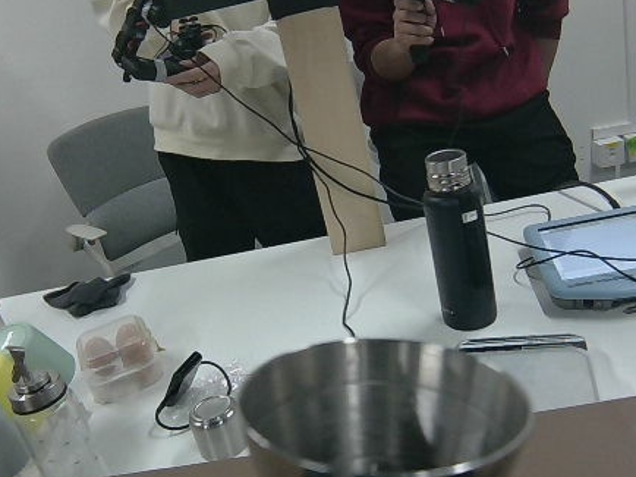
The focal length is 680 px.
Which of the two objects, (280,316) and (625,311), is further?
(280,316)

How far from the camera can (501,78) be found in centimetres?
153.1

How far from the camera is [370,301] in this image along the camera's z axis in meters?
0.992

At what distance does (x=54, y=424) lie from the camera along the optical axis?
0.643 metres

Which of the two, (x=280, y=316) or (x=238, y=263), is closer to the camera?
(x=280, y=316)

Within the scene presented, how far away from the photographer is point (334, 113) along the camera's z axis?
106.2 cm

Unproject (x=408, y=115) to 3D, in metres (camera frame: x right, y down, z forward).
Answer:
(0.204, -0.279, 1.553)

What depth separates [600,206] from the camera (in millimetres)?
1081

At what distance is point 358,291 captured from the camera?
102.7 cm

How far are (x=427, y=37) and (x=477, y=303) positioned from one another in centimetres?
76.0

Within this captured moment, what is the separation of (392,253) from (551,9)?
0.901 meters

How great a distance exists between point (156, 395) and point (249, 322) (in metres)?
0.188

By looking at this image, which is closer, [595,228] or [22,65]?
[595,228]

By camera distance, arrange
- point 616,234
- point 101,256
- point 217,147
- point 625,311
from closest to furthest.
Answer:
point 625,311
point 616,234
point 217,147
point 101,256

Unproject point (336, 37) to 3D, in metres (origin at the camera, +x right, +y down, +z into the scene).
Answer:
(0.027, -0.298, 1.020)

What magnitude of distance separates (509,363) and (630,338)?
5.98 inches

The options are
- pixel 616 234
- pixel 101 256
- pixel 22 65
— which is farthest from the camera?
pixel 22 65

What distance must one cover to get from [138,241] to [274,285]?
1199mm

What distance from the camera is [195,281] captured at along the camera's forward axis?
119.2cm

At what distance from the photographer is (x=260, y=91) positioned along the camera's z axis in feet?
4.669

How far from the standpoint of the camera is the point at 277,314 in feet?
3.333

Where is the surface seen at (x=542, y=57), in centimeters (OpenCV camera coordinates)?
(54.9, -44.0, 167.6)

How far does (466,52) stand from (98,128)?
3.831 ft
